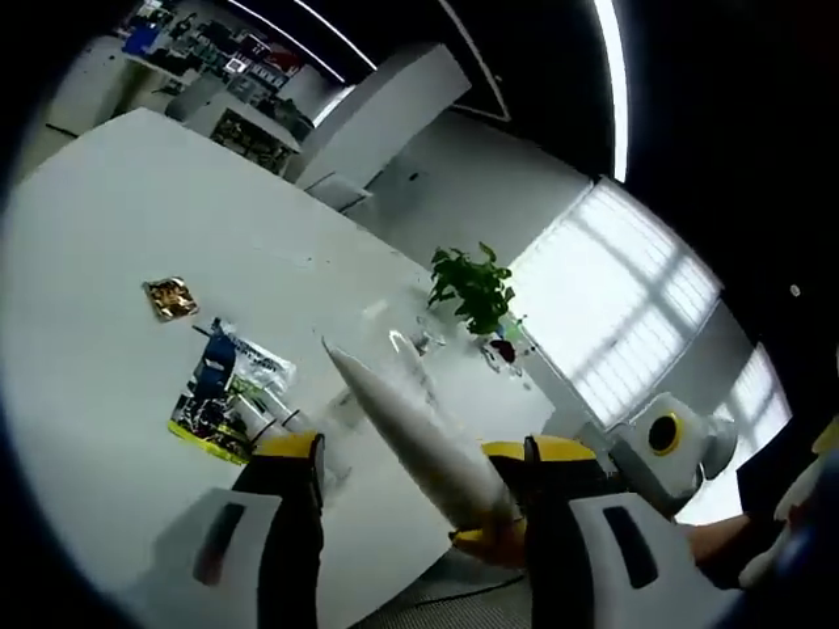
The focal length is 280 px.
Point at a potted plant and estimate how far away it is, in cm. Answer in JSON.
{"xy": [476, 282], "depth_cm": 100.8}
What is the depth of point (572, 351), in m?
2.202
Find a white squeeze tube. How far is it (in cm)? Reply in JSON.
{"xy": [447, 461], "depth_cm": 9.3}
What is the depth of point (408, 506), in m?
0.286
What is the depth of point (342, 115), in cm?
224.5
